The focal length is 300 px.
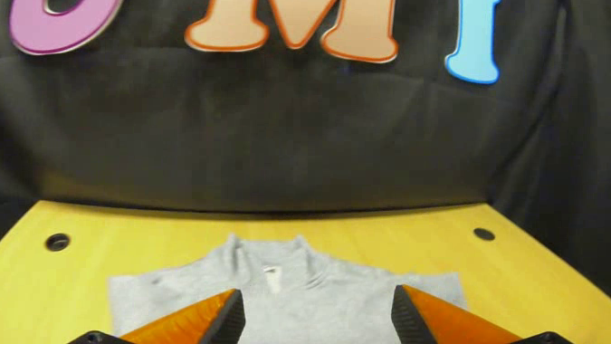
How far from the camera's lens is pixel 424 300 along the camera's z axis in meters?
0.122

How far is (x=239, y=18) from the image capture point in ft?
1.108

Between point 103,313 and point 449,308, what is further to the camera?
point 103,313

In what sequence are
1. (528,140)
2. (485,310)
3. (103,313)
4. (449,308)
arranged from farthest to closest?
1. (528,140)
2. (485,310)
3. (103,313)
4. (449,308)

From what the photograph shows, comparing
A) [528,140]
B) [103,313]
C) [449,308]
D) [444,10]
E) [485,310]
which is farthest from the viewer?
[528,140]

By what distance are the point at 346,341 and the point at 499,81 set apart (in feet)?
1.921

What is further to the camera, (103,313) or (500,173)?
(500,173)

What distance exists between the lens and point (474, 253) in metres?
0.462

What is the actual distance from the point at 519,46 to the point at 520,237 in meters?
0.484

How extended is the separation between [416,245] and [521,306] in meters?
0.239

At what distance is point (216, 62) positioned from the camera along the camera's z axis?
1.207 feet

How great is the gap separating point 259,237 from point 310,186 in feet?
0.434

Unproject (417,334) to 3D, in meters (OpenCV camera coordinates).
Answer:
(0.046, 0.078, 0.098)

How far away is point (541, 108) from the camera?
525 millimetres

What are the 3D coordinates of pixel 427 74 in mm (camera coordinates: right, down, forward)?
(206, -188, 436)

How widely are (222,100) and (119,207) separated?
1.027 feet

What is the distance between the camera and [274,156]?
461mm

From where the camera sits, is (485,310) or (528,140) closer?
(485,310)

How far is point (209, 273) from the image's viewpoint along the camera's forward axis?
362 millimetres

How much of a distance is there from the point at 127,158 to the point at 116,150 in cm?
2.5

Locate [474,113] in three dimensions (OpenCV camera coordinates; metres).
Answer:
(0.329, -0.130, 0.487)

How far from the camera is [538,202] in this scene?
635mm

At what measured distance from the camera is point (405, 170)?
0.511m
